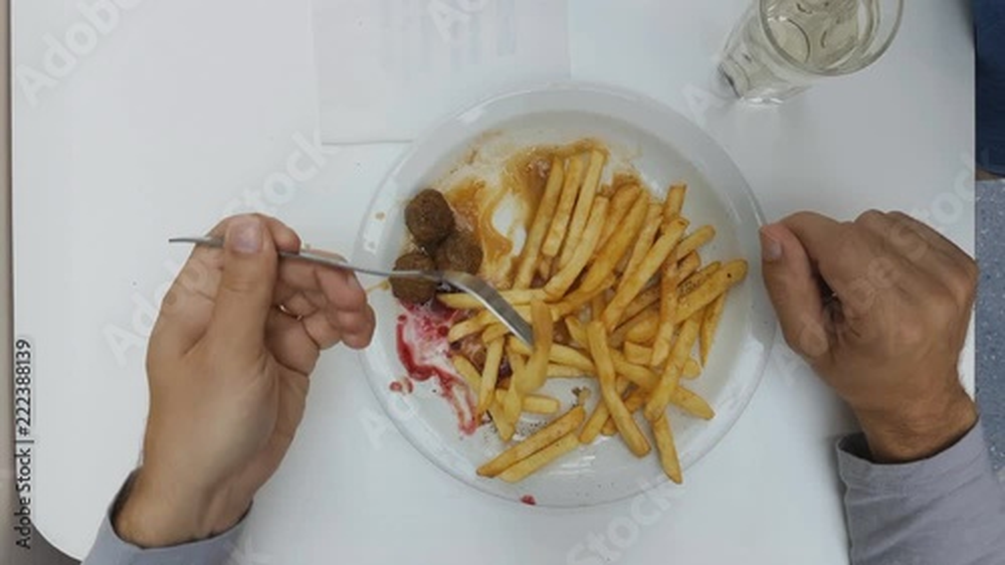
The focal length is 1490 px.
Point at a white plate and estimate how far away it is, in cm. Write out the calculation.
Position in the image: (656, 165)
Opposite edges: (535, 499), (616, 93)
Apparent size = √((616 - 535)² + (499 - 93)²) = 414 px
Physical size ≈ 23.4 cm
Depth = focal length × physical size / apparent size = 1490 × 23.4 / 414 = 84.2 cm
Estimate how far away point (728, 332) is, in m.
0.85
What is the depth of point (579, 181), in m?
0.83
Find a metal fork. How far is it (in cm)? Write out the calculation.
Position in the image: (439, 278)
Opposite edges: (173, 238), (531, 330)
Apparent size = √((531 - 173)² + (330 - 238)²) = 370 px
Physical size ≈ 20.0 cm
Depth = focal length × physical size / apparent size = 1490 × 20.0 / 370 = 80.5 cm
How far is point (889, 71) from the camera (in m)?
0.86
